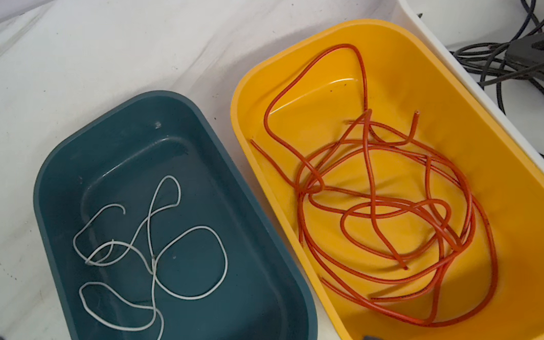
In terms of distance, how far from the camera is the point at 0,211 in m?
0.32

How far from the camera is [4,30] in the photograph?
399 millimetres

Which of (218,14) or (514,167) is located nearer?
(514,167)

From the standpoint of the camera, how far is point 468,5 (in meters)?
0.40

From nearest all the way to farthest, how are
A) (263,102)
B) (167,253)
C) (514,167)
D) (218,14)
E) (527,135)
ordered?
1. (514,167)
2. (167,253)
3. (263,102)
4. (527,135)
5. (218,14)

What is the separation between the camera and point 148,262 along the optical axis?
0.30 metres

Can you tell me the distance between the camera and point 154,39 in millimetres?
392

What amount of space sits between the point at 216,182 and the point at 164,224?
62 millimetres

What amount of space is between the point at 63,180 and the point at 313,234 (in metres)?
0.23

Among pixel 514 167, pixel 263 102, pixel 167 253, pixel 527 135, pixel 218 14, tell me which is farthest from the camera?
pixel 218 14

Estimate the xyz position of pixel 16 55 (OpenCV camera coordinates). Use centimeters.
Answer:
(-33.4, -14.1, 38.5)

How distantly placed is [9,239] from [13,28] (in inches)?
10.99

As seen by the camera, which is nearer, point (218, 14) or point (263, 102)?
point (263, 102)

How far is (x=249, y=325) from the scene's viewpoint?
0.29 m

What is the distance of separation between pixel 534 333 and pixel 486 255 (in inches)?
3.11

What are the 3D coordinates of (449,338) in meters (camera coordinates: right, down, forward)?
(0.117, 0.109, 0.281)

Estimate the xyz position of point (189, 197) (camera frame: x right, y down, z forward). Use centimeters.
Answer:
(-8.1, 2.5, 32.5)

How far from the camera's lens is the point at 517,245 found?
306mm

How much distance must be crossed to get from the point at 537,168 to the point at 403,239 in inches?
3.77

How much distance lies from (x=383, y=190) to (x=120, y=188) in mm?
245

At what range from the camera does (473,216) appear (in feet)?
1.04

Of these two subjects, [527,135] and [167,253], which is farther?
[527,135]

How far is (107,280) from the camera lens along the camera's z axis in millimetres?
294
